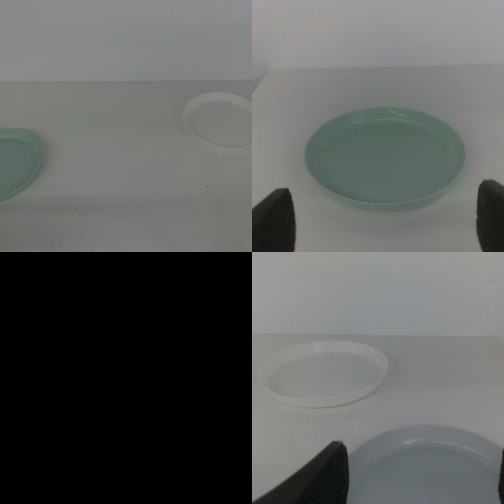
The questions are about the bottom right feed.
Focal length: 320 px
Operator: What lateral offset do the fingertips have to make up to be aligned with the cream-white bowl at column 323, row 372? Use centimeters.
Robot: 14.4 cm left
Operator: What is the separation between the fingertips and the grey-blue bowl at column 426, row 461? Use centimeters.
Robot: 22.4 cm
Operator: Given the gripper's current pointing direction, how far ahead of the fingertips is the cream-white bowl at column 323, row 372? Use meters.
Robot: 0.367 m
